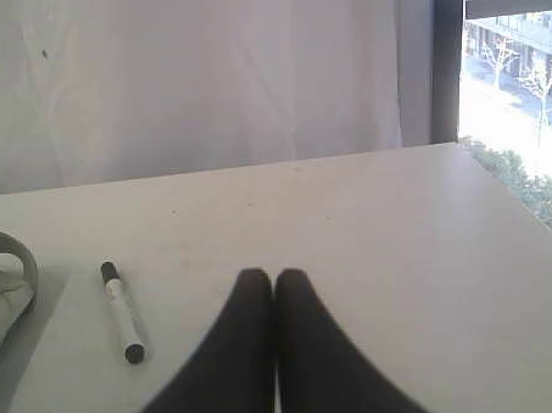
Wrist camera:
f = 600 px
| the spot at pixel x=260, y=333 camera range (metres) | 0.094 |
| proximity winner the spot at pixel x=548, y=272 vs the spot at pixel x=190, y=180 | spot at pixel x=548, y=272 |
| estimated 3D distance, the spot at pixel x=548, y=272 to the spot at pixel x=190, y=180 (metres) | 0.428 |
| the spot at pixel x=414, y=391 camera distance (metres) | 0.413 |
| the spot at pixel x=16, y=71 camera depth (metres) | 0.718 |
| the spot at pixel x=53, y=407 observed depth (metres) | 0.417 |
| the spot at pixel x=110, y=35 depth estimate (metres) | 0.708 |
